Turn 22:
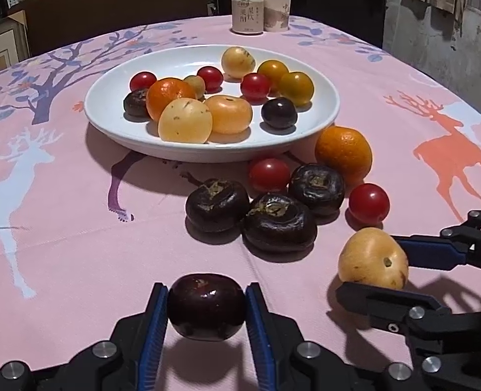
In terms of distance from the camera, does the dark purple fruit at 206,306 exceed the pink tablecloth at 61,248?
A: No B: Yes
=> A
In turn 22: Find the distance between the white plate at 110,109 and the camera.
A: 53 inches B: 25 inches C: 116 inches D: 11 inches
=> D
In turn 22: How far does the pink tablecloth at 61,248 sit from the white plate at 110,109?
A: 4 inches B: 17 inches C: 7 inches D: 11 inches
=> C
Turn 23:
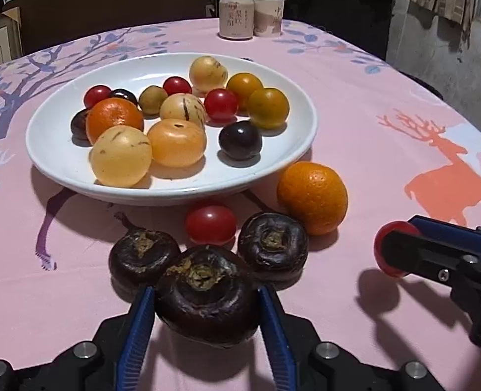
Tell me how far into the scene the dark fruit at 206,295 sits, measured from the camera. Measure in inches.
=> 5 inches.
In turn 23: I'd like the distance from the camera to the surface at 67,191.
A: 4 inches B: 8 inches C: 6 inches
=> B
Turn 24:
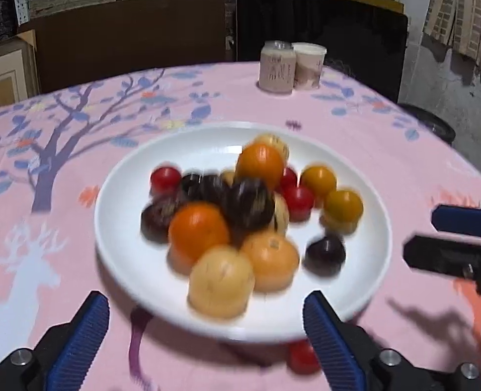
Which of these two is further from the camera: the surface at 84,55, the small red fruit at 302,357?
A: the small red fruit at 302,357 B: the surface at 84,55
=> B
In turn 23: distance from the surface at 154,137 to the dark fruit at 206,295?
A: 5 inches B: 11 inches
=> A
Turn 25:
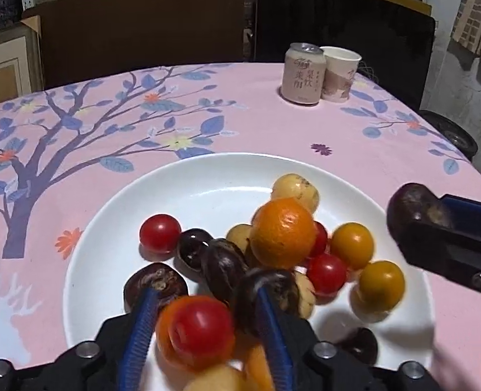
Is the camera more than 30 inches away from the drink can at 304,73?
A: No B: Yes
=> A
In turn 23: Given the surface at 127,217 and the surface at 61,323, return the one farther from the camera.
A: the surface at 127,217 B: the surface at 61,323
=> A
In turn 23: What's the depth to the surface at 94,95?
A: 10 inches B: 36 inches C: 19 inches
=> A
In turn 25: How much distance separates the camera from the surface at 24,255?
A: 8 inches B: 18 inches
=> A
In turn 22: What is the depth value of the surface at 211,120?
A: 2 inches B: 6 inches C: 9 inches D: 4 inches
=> C
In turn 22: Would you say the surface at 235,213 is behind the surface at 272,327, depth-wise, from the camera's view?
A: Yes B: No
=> A
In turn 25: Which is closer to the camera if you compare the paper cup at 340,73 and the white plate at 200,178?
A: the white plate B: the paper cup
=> A
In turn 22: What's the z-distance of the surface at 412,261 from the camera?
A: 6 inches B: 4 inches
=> A
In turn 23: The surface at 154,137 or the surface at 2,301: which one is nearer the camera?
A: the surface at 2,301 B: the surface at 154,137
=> A
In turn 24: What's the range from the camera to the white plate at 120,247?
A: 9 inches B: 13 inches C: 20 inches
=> A
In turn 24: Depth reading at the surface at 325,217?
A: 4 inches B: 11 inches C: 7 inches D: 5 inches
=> B
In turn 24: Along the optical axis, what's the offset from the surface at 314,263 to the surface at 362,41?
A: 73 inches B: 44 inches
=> B
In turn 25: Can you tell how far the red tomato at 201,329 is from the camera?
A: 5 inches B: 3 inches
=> A
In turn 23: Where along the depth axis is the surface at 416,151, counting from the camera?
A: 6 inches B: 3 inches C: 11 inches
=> C
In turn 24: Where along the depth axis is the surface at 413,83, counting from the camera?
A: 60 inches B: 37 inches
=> A
